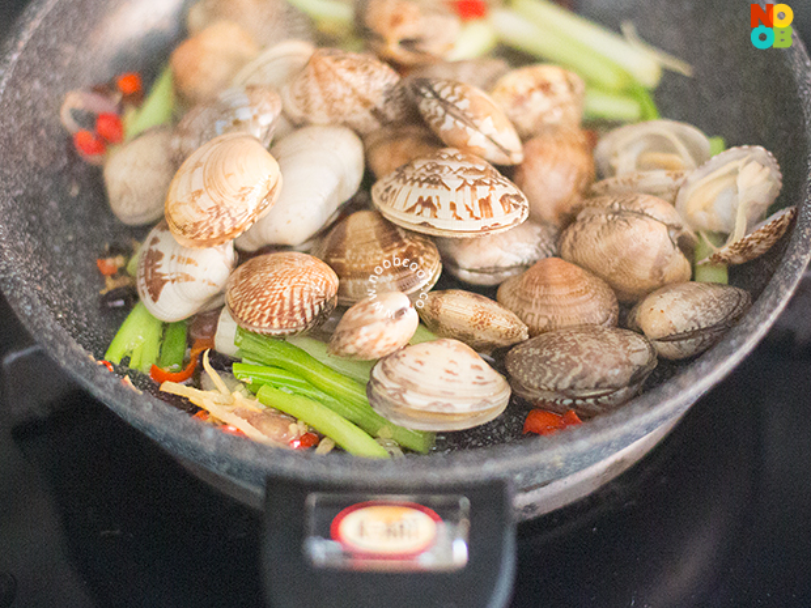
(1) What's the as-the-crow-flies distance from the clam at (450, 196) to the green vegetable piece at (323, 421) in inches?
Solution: around 3 in
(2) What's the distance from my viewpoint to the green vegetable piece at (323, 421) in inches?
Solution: around 9 in
